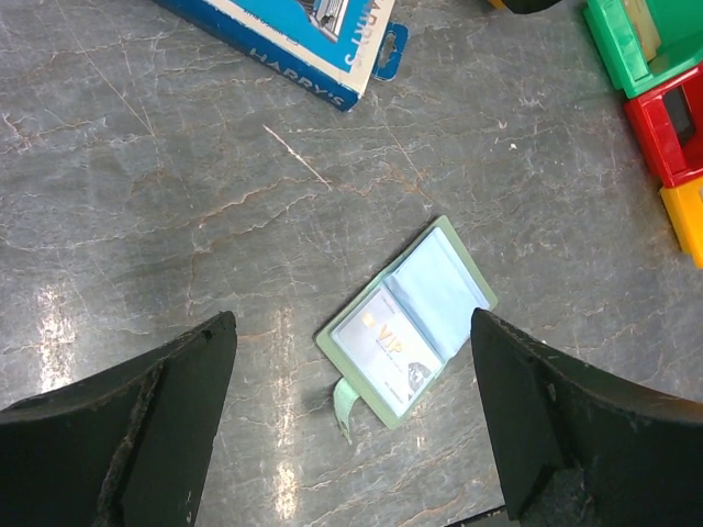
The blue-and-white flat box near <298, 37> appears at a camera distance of 29.6 centimeters.
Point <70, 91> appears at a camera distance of 25.8 centimeters.
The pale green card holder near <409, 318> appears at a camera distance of 35.5 centimeters.
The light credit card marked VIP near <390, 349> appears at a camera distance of 34.5 centimeters.
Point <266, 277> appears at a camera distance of 31.0 centimeters.
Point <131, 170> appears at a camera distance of 27.2 centimeters.
